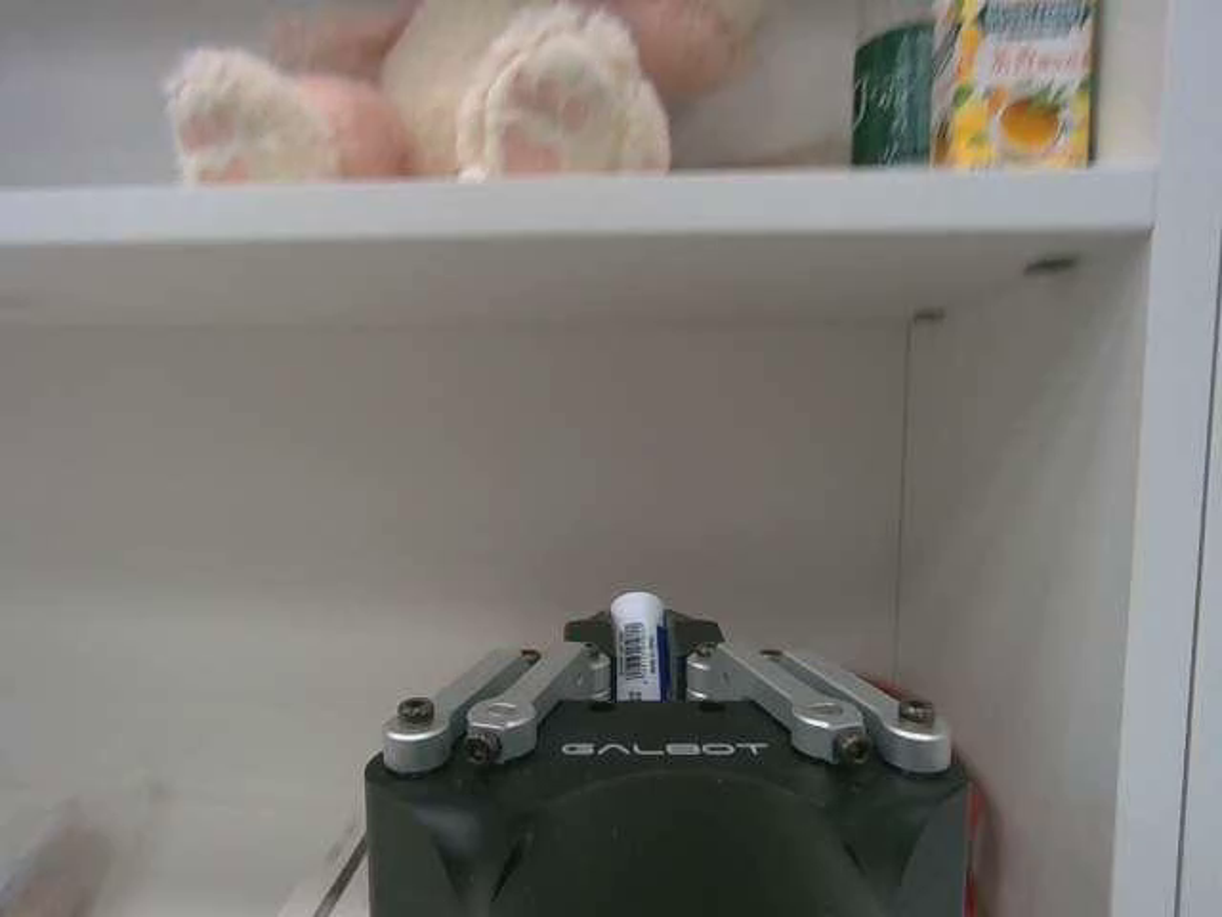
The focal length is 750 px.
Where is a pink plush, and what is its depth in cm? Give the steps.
Pixel: (434, 86)
Opposite edges: (168, 94), (722, 83)
Span in the image = √((722 - 168)² + (94 - 83)²) = 554 px
Physical span ≈ 23.1 cm
Distance from the camera = focal length × physical span / span in the image = 750 × 23.1 / 554 = 31.3 cm
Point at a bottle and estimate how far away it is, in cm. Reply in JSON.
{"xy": [892, 65], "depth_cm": 30.3}
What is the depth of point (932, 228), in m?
0.219
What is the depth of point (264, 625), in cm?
51.1
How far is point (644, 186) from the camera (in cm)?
22.6
